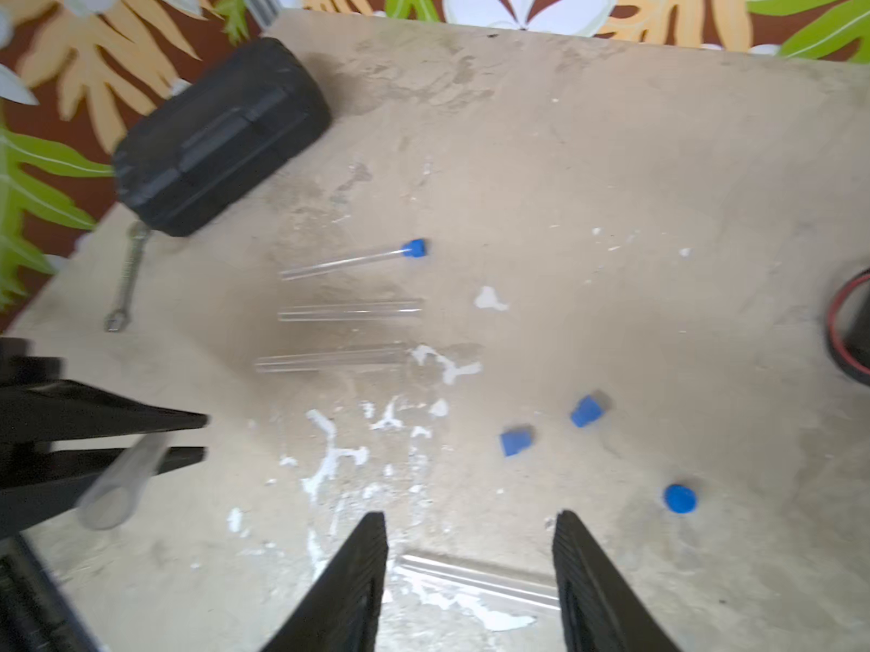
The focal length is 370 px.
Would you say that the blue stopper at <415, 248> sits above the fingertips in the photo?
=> yes
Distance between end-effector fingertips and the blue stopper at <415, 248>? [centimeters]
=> approximately 28.4 cm
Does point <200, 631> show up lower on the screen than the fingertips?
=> yes
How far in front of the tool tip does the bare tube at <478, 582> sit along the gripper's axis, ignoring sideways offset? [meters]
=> approximately 0.086 m
